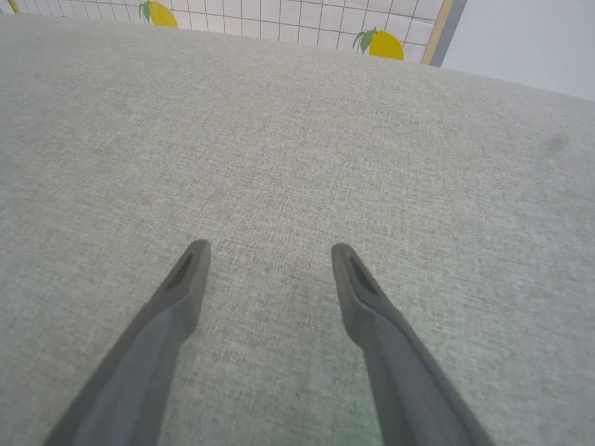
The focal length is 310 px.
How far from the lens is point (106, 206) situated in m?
0.128

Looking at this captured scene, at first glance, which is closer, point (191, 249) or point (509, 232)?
point (191, 249)

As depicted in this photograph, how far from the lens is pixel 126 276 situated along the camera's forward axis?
0.109m

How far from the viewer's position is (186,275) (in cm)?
8.9

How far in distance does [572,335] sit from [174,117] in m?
0.207

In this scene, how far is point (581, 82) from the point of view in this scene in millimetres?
833

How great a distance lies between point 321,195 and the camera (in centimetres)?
14.6

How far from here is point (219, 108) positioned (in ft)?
0.616

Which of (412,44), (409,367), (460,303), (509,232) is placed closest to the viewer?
(409,367)

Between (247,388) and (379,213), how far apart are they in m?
0.090

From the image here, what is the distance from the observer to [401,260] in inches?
5.00

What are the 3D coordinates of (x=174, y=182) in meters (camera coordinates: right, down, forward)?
(-0.059, -0.020, 0.142)

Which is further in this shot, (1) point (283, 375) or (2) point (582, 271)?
(2) point (582, 271)

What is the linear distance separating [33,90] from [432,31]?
0.747 metres

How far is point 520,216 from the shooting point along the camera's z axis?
0.151 metres

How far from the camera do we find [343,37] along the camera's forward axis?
72.3 cm

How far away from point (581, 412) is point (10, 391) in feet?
0.575

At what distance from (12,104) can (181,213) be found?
0.513ft

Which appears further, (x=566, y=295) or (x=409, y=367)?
(x=566, y=295)

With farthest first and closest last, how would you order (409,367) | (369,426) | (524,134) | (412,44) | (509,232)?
(412,44) > (524,134) > (509,232) > (369,426) > (409,367)

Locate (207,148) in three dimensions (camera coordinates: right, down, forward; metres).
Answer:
(-0.048, -0.040, 0.160)

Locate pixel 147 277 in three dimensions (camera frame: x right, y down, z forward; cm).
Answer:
(-5.6, 2.1, 11.0)

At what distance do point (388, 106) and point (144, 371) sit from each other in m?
0.207
